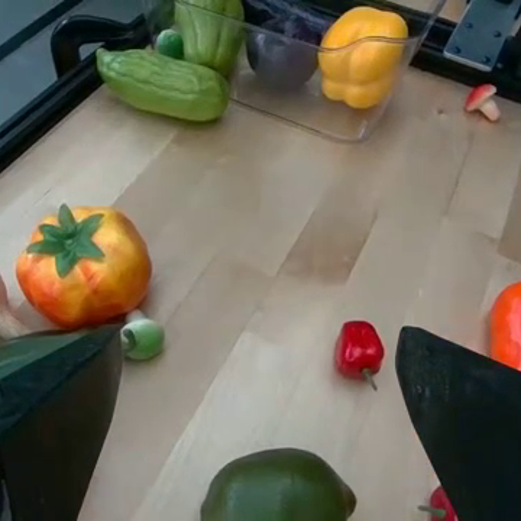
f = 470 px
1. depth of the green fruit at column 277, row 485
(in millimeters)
224 millimeters.
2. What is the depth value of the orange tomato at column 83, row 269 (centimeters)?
27.0 centimeters.
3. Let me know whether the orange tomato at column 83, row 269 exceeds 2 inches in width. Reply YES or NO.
YES.
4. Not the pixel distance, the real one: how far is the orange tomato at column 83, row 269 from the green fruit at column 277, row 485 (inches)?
6.1 inches.
